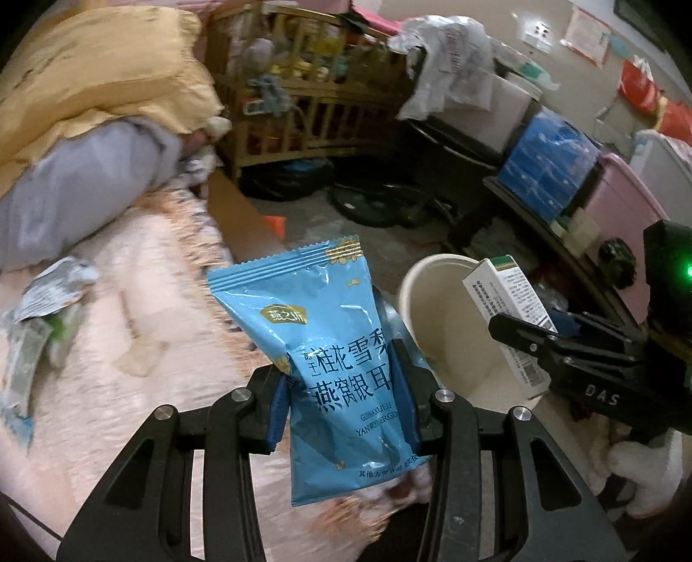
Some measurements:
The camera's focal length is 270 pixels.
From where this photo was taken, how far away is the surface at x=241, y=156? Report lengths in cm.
85

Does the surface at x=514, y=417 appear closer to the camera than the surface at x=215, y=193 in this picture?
yes

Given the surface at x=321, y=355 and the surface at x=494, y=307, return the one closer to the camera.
surface at x=321, y=355

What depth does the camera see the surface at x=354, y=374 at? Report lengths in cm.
10

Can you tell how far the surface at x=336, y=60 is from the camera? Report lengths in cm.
74

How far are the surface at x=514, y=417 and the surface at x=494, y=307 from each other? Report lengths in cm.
11

